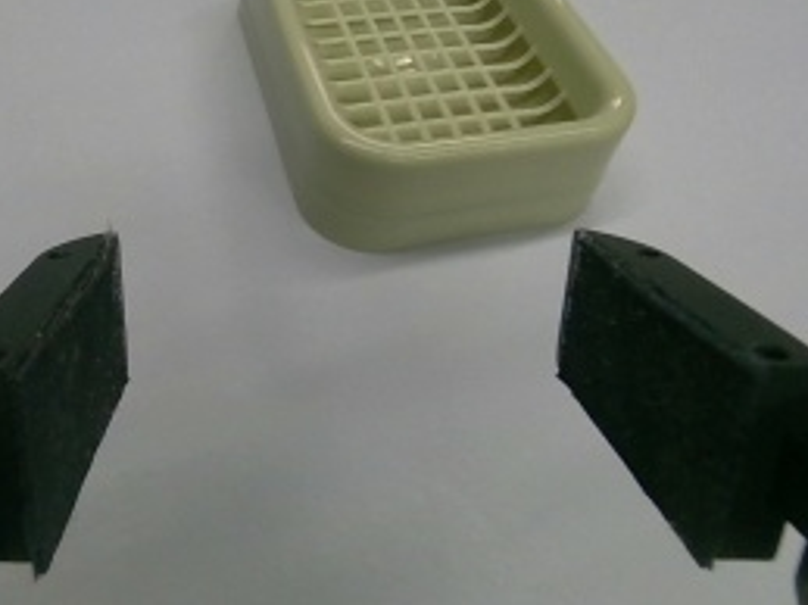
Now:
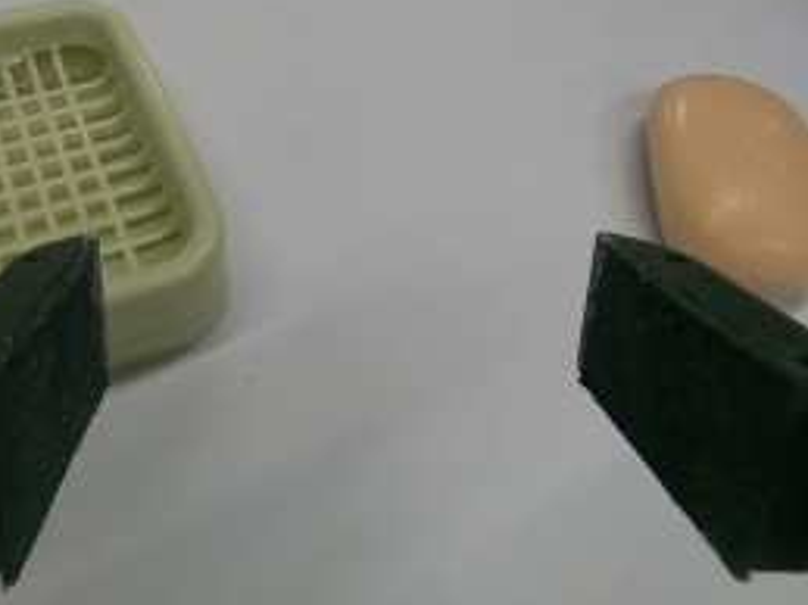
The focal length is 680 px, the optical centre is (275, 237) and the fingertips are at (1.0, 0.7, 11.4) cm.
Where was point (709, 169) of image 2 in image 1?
out of view
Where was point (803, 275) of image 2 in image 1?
out of view
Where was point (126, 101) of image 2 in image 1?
out of view
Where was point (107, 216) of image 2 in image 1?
[486, 87]
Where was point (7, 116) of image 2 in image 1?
out of view
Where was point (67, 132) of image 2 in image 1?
[431, 12]
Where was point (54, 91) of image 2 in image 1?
out of view
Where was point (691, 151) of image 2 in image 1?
out of view
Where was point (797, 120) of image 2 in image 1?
out of view
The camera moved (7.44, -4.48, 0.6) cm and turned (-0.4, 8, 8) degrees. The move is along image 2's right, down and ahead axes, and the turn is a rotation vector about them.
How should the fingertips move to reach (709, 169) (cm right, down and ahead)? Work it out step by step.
In image 1: out of view, so can't triangulate
Depth ≈ 21.6 cm
Right of the camera = (x − centre x) × depth ÷ focal length = (709 − 275) × 21.6 ÷ 680 = 13.8 cm
Down from the camera = (y − centre y) × depth ÷ focal length = (169 − 237) × 21.6 ÷ 680 = -2.2 cm
From the fingertips = (right, down, depth) − fingertips = (13.8, -2.2, 21.6) − (1.0, 0.7, 11.4) = (12.8, -2.9, 10.2) cm
Between the fingers? no
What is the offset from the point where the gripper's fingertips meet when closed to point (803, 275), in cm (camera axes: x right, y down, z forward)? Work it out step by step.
In image 1: out of view, so can't triangulate
Depth ≈ 20.1 cm
Right of the camera ≈ 15.8 cm
Down from the camera ≈ 1.1 cm
From the fingertips = (right, down, depth) − fingertips = (15.8, 1.1, 20.1) − (1.0, 0.7, 11.4) = (14.8, 0.4, 8.7) cm
Between the fingers? no
